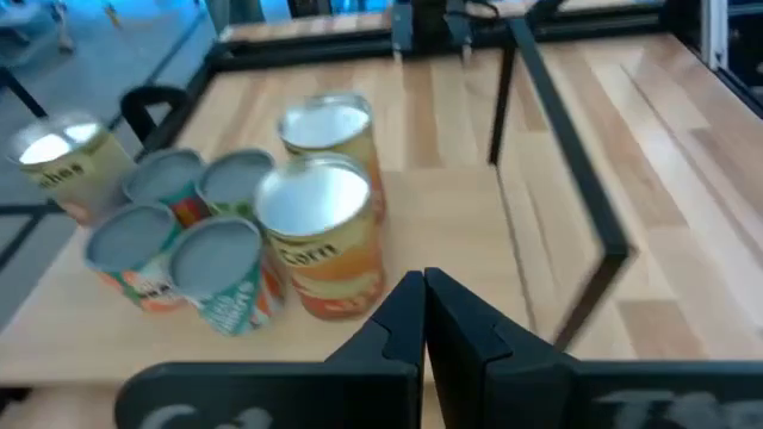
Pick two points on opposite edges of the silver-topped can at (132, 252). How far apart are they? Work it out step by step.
Real span ≈ 7.4 cm
Edges: (131, 204), (134, 303)
Span in the image = √((134 - 131)² + (303 - 204)²) = 99 px
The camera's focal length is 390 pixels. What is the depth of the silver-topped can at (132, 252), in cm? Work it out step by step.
Distance = focal length · real span / span in the image = 390 · 7.4 / 99 = 29.2 cm
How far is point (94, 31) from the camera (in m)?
3.050
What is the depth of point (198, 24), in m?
2.912
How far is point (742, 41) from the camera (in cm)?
51.9
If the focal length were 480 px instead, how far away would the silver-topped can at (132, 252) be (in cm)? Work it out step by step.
Distance = focal length · real span / span in the image = 480 · 7.4 / 99 = 35.9 cm
